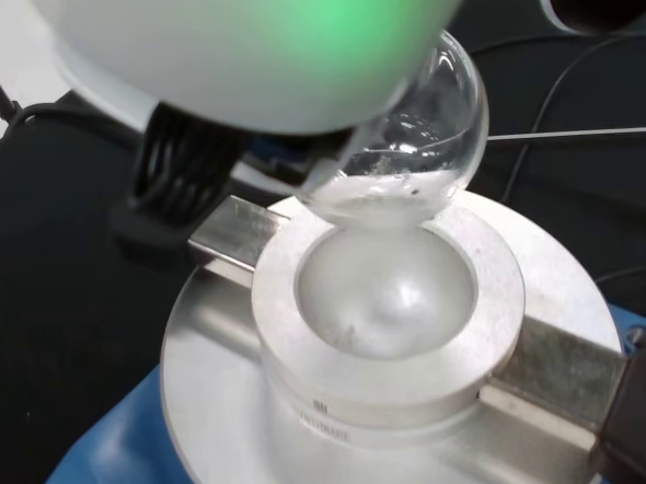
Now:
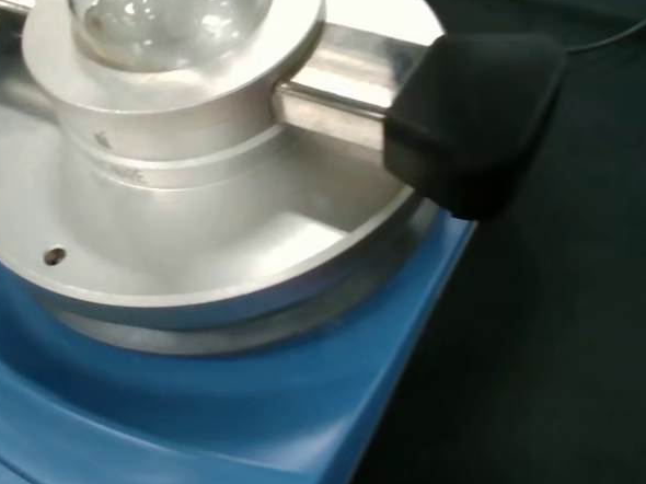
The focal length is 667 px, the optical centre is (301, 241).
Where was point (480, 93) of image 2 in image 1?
out of view
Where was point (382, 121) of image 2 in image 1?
[597, 433]
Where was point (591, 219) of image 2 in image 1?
out of view
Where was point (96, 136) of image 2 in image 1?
[316, 402]
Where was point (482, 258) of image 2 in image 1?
hidden
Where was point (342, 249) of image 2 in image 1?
out of view
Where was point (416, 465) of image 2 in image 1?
out of view
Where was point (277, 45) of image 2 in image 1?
[490, 342]
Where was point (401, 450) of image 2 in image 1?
out of view
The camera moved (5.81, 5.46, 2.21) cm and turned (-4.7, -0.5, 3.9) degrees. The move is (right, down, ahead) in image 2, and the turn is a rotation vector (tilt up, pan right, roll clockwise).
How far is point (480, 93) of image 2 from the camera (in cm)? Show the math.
Same point in image 1: out of view, so can't triangulate
Estimated depth ~ 13.9 cm
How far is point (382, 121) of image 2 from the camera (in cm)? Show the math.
Same point in image 1: (597, 433)
Lens distortion: small
Corrected for the turn = (597, 433) rotated by (4.7, 0.5, -3.9) degrees = (609, 355)
Shift in y = 355 - 121 = 234 px
Pixels from centre = 355 - 241 = 114 px
Depth = (focal length * move down - pixels from centre * move ahead) / shift = (667 * 5.46 - 114 * 2.21) / 234 = (3641.82 - 251.94) / 234 = 3389.88 / 234 = 14.5 cm
